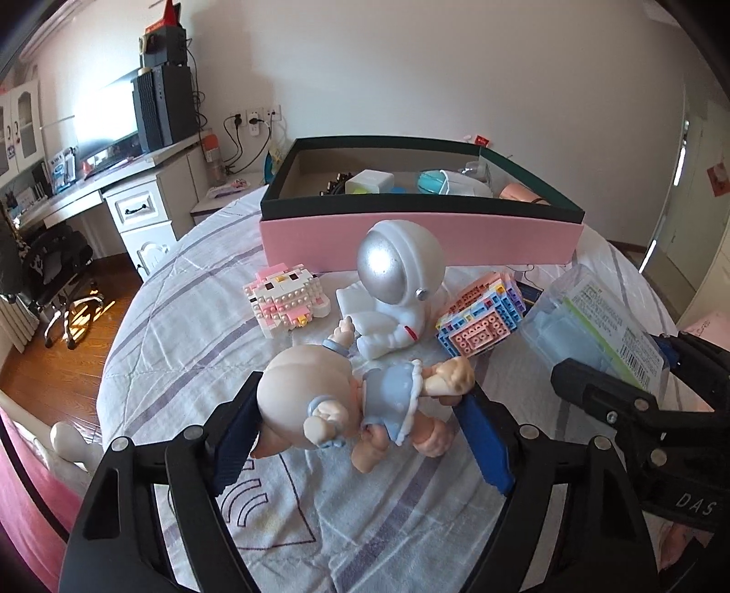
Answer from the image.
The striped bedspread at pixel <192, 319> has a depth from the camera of 16.3 cm.
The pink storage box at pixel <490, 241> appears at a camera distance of 20.0 cm.
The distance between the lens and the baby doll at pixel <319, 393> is 8.4 cm.
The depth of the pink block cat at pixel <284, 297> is 14.9 cm.
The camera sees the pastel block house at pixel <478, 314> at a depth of 12.1 cm.
